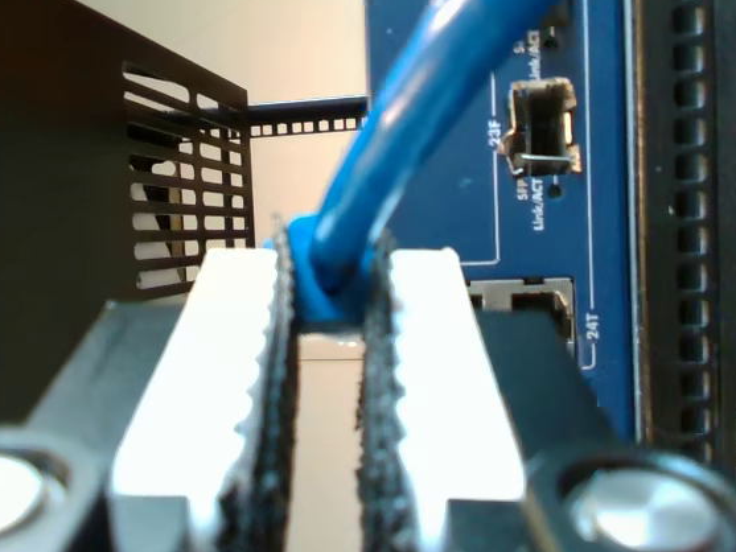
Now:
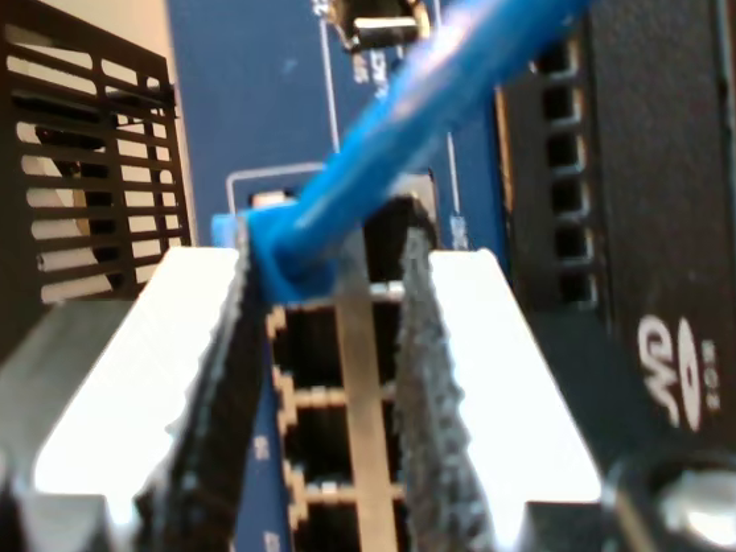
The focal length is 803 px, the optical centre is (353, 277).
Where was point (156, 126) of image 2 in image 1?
[233, 153]
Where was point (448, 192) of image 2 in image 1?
[586, 292]
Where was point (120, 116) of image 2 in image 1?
[203, 144]
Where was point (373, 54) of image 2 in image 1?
[533, 180]
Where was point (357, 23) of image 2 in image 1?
[523, 155]
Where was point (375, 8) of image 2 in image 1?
[539, 145]
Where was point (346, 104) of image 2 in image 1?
[508, 218]
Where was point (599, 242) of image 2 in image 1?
[713, 348]
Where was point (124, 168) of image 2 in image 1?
[206, 194]
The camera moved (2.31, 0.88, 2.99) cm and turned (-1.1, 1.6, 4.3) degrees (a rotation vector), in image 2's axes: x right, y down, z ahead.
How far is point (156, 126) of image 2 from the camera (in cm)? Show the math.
Same point in image 1: (233, 153)
Lens distortion: small
Without the rotation = (233, 153) rotated by (1.1, -1.6, -4.3) degrees = (200, 147)
Parallax in x = 200 − 156 = 44 px
Pixels from centre = 200 − 353 = -153 px
Depth = (focal length × move right − pixels from centre × move ahead) ÷ parallax = (803 × 2.31 − (-153) × 2.99) ÷ 44 = (1854.93 − (-457.47)) ÷ 44 = 2312.4 ÷ 44 = 52.6 cm
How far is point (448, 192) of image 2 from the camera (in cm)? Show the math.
Same point in image 1: (586, 292)
Lens distortion: small
Without the rotation = (586, 292) rotated by (1.1, -1.6, -4.3) degrees = (562, 260)
Parallax in x = 562 − 448 = 114 px
Pixels from centre = 562 − 353 = 209 px
Depth = (focal length × move right − pixels from centre × move ahead) ÷ parallax = (803 × 2.31 − 209 × 2.99) ÷ 114 = (1854.93 − 624.91) ÷ 114 = 1230.02 ÷ 114 = 10.8 cm
